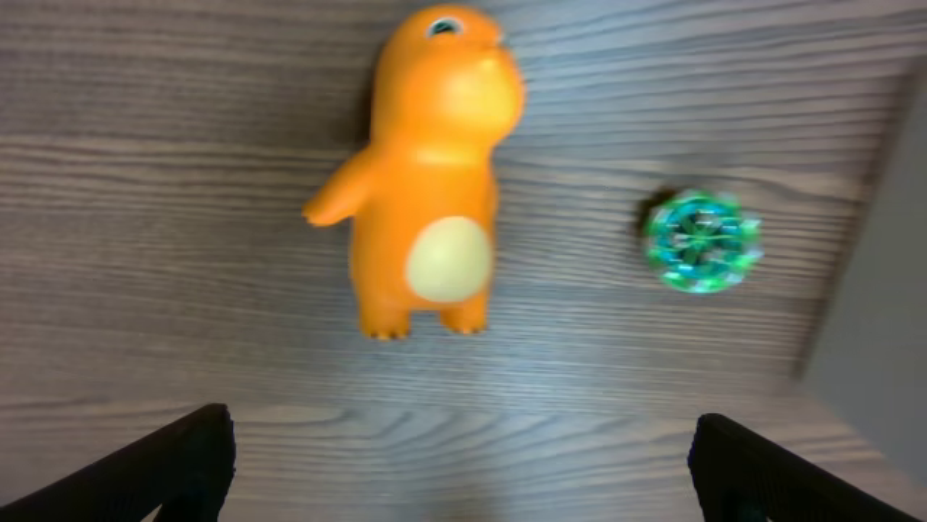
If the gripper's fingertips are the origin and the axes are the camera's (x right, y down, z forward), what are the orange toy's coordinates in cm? (-1.9, -6.1, 9.2)
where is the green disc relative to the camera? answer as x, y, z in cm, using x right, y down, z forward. (11.6, -0.7, 23.0)
